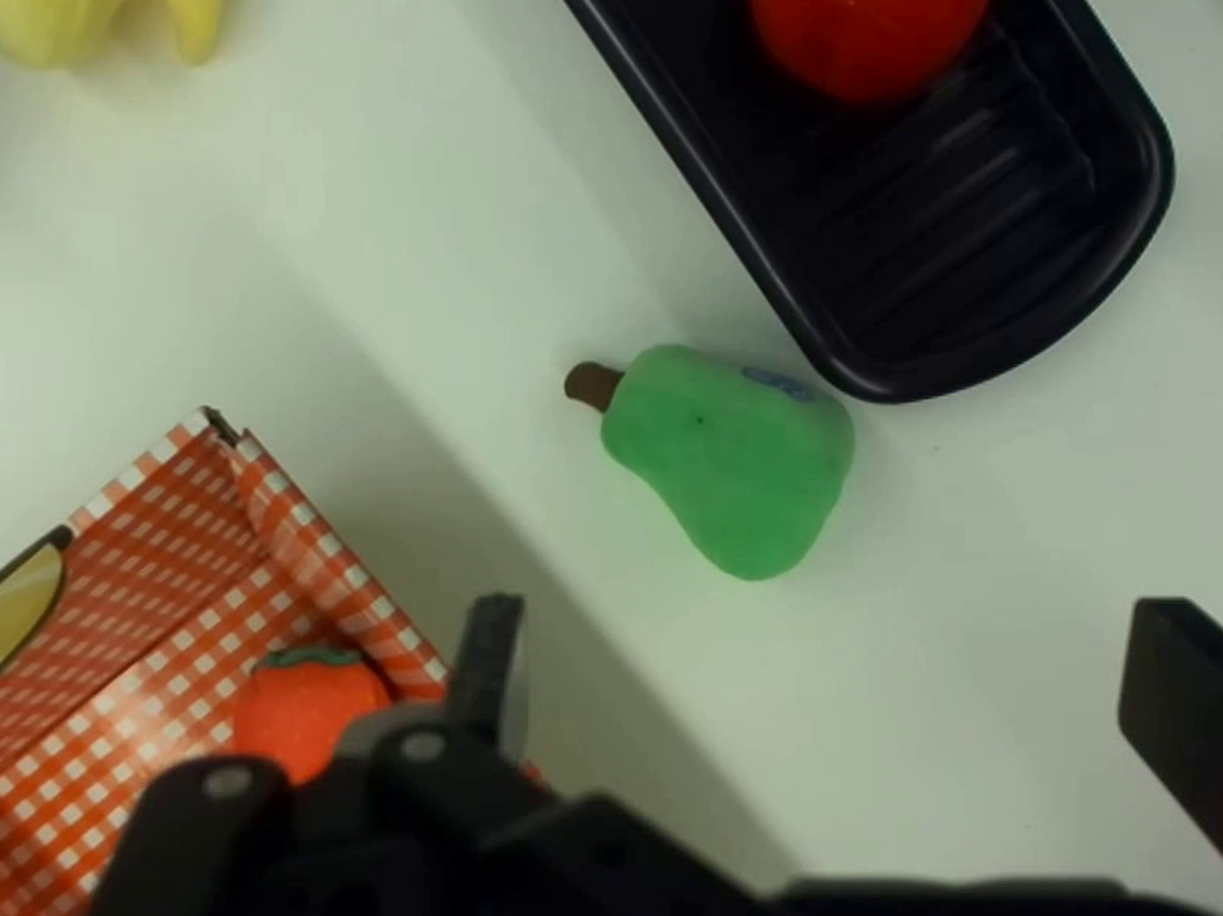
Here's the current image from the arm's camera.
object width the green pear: 5.5 cm.
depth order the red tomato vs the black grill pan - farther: The black grill pan.
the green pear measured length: 8.1 cm.
